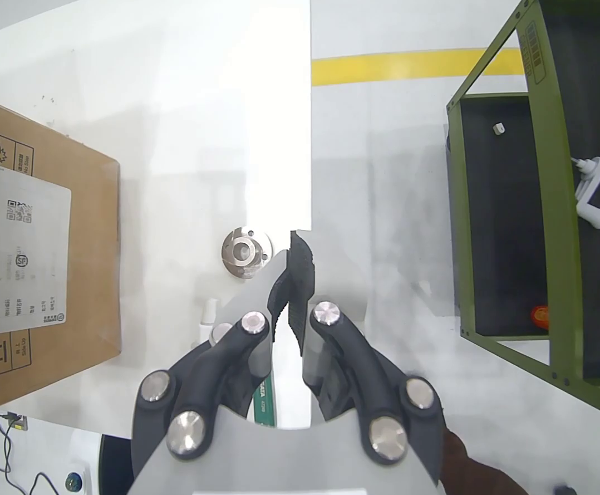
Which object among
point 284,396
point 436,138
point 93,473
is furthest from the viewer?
point 436,138

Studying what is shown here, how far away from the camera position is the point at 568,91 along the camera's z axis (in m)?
0.421

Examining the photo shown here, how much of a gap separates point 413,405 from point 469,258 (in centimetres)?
73.4

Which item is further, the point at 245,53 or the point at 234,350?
the point at 245,53

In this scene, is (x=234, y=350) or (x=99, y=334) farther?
(x=99, y=334)

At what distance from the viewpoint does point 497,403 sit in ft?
2.522

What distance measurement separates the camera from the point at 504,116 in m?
0.739

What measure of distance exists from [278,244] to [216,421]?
23.1 cm

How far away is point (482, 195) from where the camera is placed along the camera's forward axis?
0.724 metres

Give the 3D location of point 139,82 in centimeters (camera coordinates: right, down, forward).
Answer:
(-19.9, -20.4, 32.0)

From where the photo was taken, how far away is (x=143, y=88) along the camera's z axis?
0.319 metres

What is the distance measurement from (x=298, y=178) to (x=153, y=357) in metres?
0.261

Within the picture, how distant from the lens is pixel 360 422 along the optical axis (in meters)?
0.061

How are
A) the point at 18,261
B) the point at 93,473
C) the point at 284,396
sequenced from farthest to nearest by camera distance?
1. the point at 93,473
2. the point at 284,396
3. the point at 18,261

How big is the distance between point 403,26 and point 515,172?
24.56 inches

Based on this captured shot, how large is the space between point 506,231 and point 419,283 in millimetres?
271

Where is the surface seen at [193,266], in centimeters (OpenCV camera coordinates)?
(-12.2, 2.3, 29.8)

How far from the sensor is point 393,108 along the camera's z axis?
87.9 centimetres

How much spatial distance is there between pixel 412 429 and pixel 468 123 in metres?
0.905

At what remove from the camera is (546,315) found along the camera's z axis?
0.638 metres

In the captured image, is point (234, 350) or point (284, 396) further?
point (284, 396)

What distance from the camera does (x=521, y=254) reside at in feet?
2.297

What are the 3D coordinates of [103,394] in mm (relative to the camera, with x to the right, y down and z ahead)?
(-242, 180, 305)
